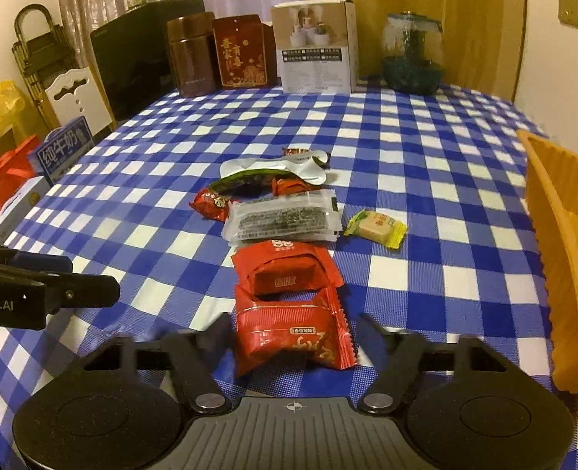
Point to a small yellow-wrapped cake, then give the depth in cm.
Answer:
(377, 223), 21.1 cm

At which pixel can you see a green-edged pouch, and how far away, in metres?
(248,180), 0.268 metres

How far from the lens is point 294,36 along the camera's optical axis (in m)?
0.425

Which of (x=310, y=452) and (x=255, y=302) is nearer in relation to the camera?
(x=310, y=452)

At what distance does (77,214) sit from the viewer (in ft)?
0.944

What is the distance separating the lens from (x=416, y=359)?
0.236 feet

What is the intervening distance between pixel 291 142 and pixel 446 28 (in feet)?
1.576

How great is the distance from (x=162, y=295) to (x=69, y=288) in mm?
88

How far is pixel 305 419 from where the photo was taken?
50mm

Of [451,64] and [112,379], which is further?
[451,64]

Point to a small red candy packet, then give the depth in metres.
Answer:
[212, 204], 0.248 metres

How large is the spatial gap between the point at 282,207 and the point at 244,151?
16.1 cm

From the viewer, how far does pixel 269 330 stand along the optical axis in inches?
5.42

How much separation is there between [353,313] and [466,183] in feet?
0.660

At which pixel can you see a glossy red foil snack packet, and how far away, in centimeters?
(290,329), 13.8 centimeters

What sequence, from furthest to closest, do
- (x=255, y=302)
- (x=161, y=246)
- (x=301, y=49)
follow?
1. (x=301, y=49)
2. (x=161, y=246)
3. (x=255, y=302)

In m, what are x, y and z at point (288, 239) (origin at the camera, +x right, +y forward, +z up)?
(-0.001, 0.210, -0.003)

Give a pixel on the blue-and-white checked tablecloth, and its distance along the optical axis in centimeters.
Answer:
(428,168), 28.2 centimeters

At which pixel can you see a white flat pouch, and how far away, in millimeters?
(279, 166), 262 millimeters

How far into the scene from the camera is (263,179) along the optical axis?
266 mm

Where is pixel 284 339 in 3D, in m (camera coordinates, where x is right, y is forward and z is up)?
(-0.002, 0.135, -0.051)

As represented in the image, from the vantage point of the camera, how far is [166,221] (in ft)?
0.849

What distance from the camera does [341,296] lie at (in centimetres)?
18.1
